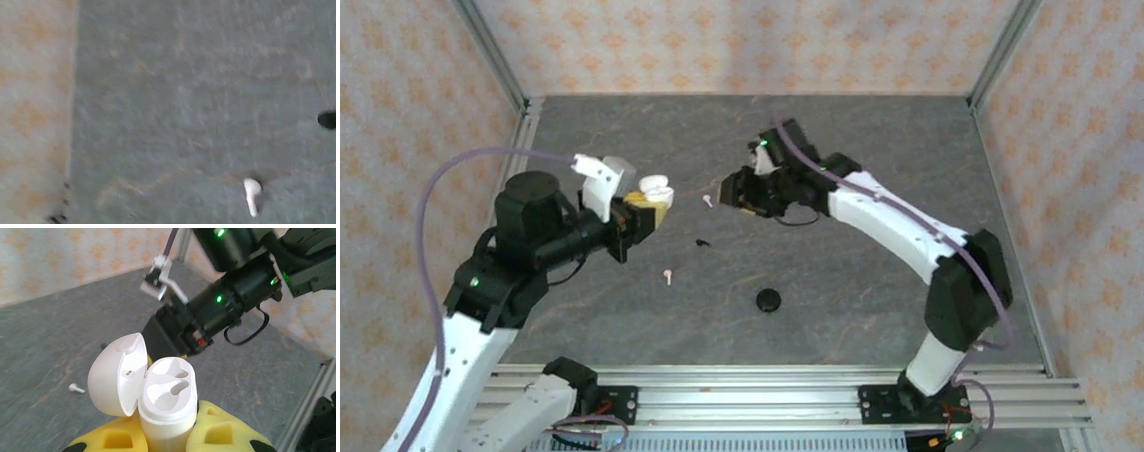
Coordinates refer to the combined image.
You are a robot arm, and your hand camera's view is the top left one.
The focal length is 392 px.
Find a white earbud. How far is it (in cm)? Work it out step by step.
Location: (251, 195)
Edge pixels: (251, 177), (258, 211)
Size in pixels = √((258 - 251)² + (211 - 177)²) = 35 px
True size ≈ 3.2 cm
Depth = focal length × true size / size in pixels = 392 × 3.2 / 35 = 35.8 cm
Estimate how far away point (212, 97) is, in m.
0.376
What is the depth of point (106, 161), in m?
0.523
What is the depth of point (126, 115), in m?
0.484
